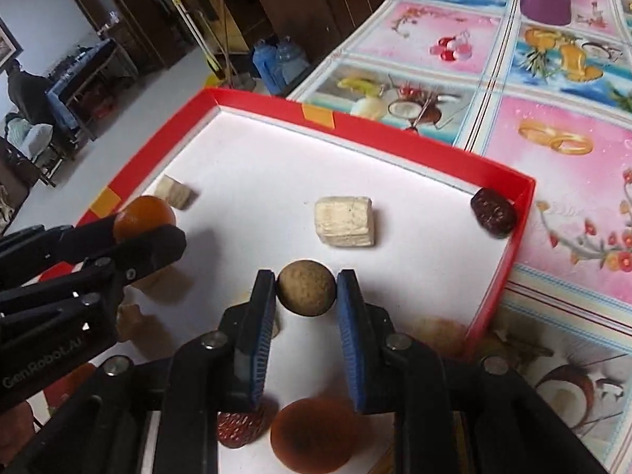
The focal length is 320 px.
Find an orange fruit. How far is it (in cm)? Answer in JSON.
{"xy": [313, 432], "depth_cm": 9.0}
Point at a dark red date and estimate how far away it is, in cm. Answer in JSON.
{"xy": [492, 211], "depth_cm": 13.5}
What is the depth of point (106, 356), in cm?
16.2
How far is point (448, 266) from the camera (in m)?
0.140
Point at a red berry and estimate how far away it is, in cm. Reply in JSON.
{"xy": [239, 427], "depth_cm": 11.1}
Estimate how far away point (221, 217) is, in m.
0.204
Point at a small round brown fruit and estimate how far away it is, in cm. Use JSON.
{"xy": [306, 288], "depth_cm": 11.4}
